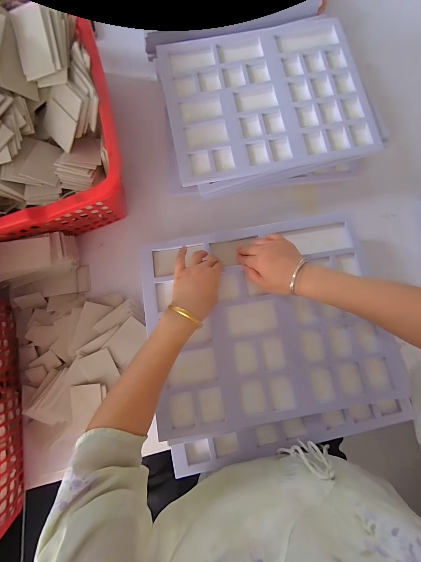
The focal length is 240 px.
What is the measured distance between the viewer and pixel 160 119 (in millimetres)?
559

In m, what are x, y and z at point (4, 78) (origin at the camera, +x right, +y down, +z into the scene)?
(-0.327, -0.320, 0.379)

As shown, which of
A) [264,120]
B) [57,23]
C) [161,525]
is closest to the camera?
[161,525]

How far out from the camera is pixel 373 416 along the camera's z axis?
419 mm

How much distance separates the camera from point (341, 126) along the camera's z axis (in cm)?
50.5

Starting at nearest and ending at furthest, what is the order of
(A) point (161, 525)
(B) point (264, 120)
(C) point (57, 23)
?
(A) point (161, 525) < (C) point (57, 23) < (B) point (264, 120)

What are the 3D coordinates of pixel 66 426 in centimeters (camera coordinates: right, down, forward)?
(-27.4, 27.7, 45.6)

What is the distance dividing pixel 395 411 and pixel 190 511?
36.4 cm

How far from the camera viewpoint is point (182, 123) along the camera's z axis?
510 mm

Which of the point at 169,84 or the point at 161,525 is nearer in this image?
the point at 161,525

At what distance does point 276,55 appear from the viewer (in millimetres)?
538

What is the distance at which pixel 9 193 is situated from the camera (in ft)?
1.294

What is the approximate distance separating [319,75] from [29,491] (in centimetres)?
100.8

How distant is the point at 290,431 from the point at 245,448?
8.3cm

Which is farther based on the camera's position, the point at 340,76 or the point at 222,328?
the point at 340,76

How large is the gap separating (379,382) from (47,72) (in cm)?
75.7

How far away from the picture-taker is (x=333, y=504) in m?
0.229

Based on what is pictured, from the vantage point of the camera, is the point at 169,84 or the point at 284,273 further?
the point at 169,84

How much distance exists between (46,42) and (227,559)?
700 mm

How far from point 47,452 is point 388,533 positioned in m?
0.530

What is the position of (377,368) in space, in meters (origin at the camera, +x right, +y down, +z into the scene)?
(0.294, 0.154, 0.420)

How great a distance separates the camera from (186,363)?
0.421m

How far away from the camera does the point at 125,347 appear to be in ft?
1.542
